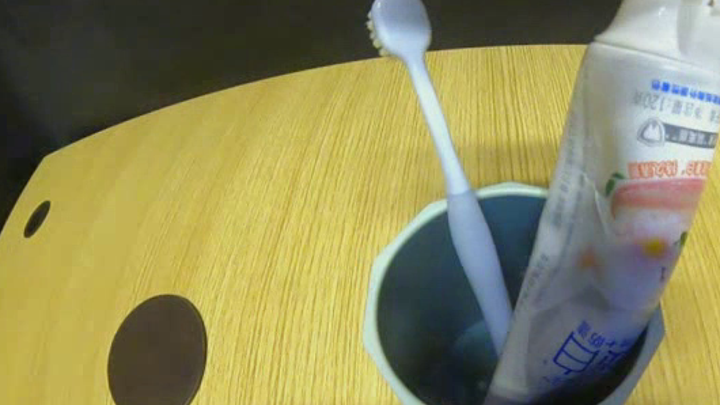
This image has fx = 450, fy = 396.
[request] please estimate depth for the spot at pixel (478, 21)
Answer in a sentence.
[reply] The spot at pixel (478, 21) lies at roughly 34 cm from the camera.
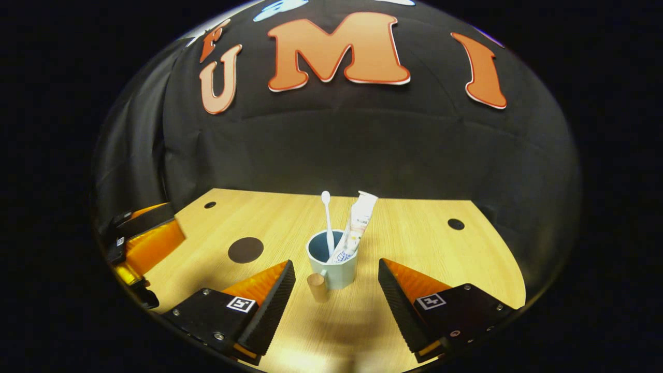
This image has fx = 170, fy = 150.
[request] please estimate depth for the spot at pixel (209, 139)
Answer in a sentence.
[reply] The spot at pixel (209, 139) lies at roughly 57 cm from the camera.
